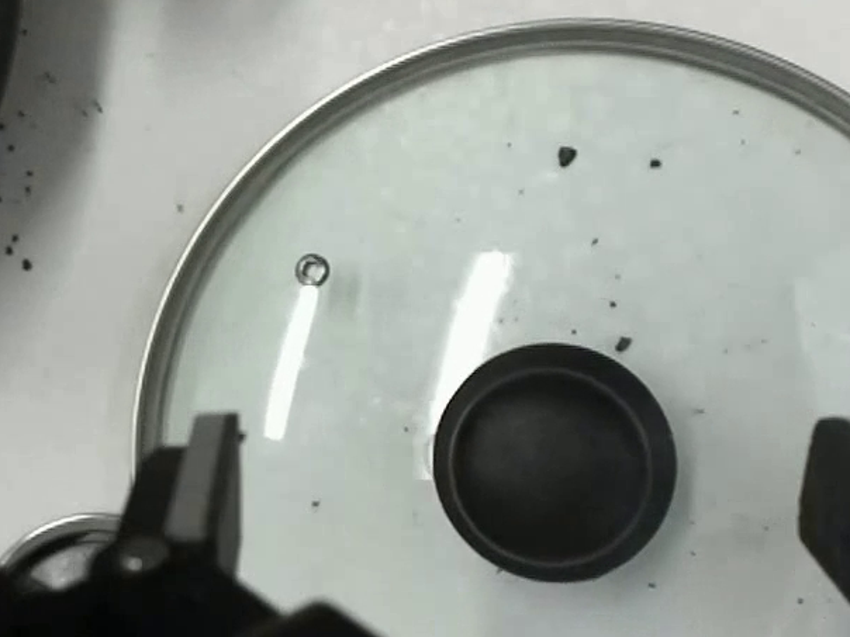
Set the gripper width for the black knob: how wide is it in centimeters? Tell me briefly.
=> 5.6 centimetres or so.
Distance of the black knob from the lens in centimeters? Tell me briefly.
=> 24.0 centimetres or so.
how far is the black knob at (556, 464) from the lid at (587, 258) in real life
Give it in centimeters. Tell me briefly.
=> Somewhere around 7.8 centimetres.
